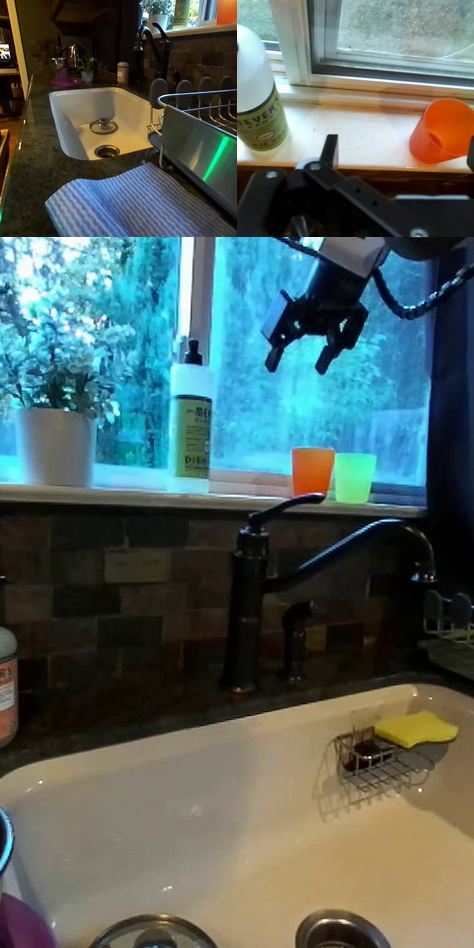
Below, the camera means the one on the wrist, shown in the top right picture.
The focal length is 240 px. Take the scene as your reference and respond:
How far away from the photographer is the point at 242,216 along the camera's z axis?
8.4 centimetres

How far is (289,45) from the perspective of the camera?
28.1 cm

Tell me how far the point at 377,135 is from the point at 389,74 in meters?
0.097

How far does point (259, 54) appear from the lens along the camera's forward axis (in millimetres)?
192

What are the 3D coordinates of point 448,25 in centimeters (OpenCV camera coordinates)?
(13.1, -13.0, 33.8)

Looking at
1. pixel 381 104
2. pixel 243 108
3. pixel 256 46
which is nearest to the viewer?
pixel 256 46

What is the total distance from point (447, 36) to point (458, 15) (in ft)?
0.114

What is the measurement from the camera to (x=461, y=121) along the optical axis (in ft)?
1.080

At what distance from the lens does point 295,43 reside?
0.279 meters

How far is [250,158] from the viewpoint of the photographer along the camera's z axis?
1.082ft

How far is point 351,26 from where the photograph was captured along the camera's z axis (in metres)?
0.333

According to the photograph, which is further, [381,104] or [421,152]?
[381,104]

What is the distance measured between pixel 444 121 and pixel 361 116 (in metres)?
0.125

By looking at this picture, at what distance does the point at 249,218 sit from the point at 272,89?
16.7 cm

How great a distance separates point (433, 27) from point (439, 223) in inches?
12.46

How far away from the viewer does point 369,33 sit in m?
0.348

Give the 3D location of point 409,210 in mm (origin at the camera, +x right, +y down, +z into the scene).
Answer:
(20, 33, 87)

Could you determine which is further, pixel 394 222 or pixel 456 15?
pixel 456 15

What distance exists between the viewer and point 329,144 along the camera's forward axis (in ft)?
0.462

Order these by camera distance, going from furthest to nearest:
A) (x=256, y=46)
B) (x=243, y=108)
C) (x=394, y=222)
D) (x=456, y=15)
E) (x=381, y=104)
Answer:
(x=381, y=104) > (x=456, y=15) > (x=243, y=108) > (x=256, y=46) > (x=394, y=222)

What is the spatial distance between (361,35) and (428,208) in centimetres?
30.2

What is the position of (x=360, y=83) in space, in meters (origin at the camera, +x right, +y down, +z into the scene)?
(0.008, -0.053, 0.360)

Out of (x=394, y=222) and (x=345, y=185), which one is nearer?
(x=394, y=222)
